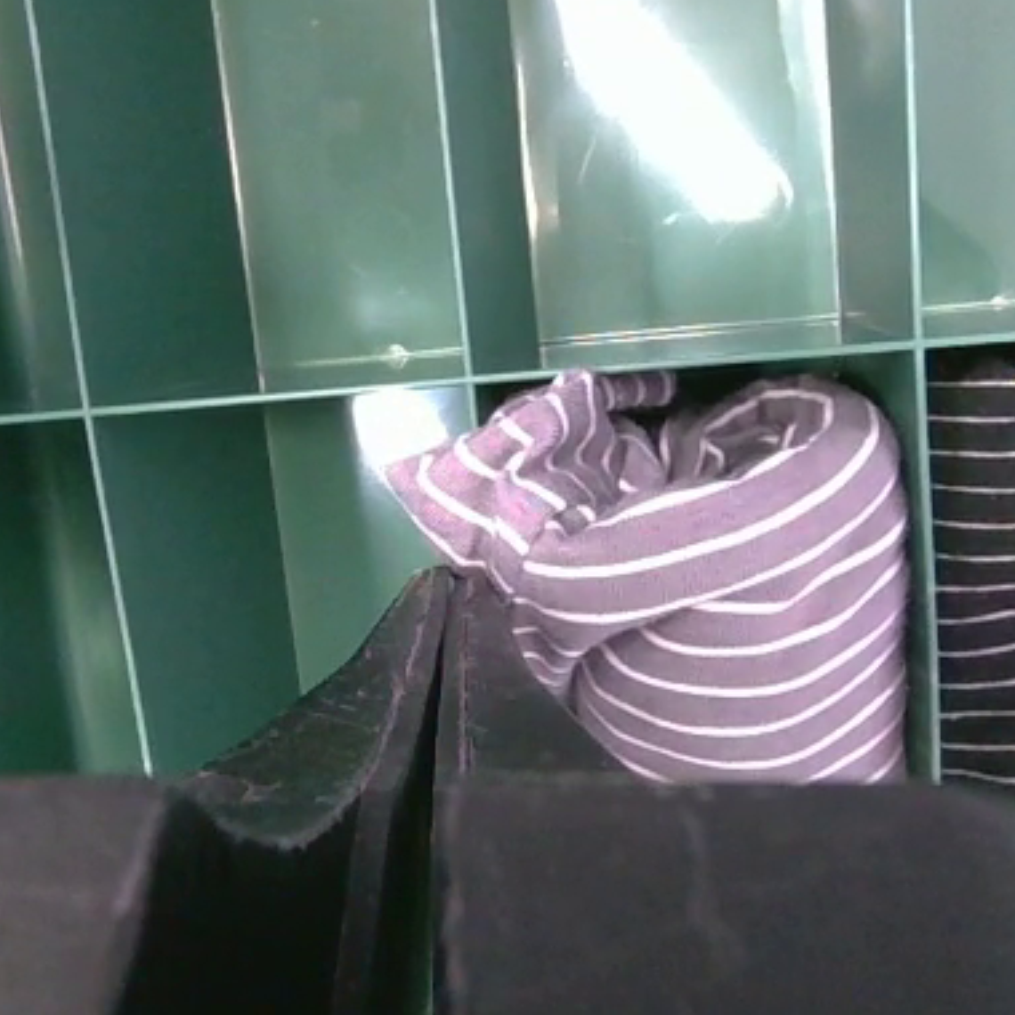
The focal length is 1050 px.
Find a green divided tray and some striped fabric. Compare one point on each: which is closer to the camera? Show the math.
Green divided tray: pixel (97, 190), depth ≈ 16.3 cm
Striped fabric: pixel (701, 575), depth ≈ 12.9 cm
Compare the depths: 12.9 < 16.3
Answer: striped fabric
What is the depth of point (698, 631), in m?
0.133
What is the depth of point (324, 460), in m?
0.224
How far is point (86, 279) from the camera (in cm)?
15.8
